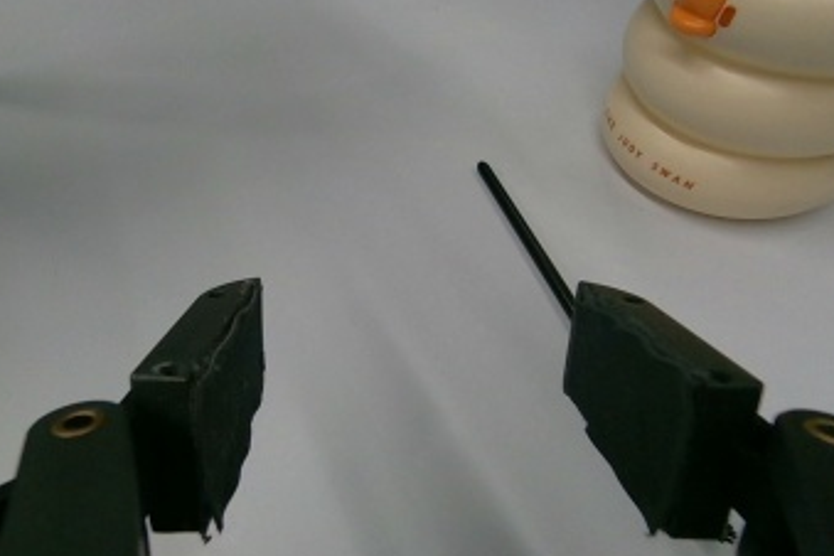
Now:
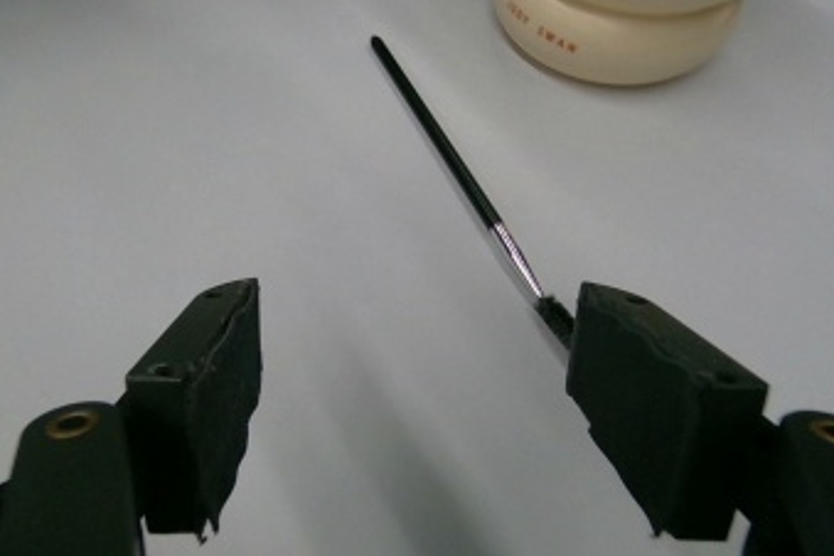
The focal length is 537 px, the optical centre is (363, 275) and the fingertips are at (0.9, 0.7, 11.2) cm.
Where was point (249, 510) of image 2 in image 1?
out of view
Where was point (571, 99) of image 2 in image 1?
[686, 228]
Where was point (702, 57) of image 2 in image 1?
[822, 199]
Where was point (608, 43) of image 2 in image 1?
[723, 178]
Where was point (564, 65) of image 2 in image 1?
[680, 198]
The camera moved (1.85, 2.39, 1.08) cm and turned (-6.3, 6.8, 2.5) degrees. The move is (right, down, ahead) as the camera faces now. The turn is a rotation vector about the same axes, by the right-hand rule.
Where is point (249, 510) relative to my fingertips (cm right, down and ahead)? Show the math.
In image 1: out of view, so can't triangulate
Depth by eye: about 14.6 cm
Right of the camera = (x - centre x) * depth / focal length = (249 - 363) * 14.6 / 537 = -3.1 cm
Down from the camera = (y - centre y) * depth / focal length = (510 - 275) * 14.6 / 537 = 6.4 cm
Offset = (right, down, depth) - fingertips = (-3.1, 6.4, 14.6) - (0.9, 0.7, 11.2) = (-4.0, 5.7, 3.4) cm
Is that point where the fingertips would close? no
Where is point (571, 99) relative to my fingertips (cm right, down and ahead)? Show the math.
In image 1: (686, 228)
Lens distortion: small
With the camera's turn undone = (686, 228) rotated by (6.3, -6.8, -2.5) degrees = (606, 160)
Shift in y = 160 - 99 = 61 px
Pixels from centre = 160 - 275 = -115 px
Depth = (focal length * move down - pixels from centre * move ahead) / shift = (537 * 2.39 - (-115) * 1.08) / 61 = (1283.43 - (-124.2)) / 61 = 1407.63 / 61 = 23.1 cm
Right of the camera = (x - centre x) * depth / focal length = (571 - 363) * 23.1 / 537 = 8.9 cm
Down from the camera = (y - centre y) * depth / focal length = (99 - 275) * 23.1 / 537 = -7.6 cm
Offset = (right, down, depth) - fingertips = (8.9, -7.6, 23.1) - (0.9, 0.7, 11.2) = (8.0, -8.3, 11.9) cm
Is that point where the fingertips would close? no
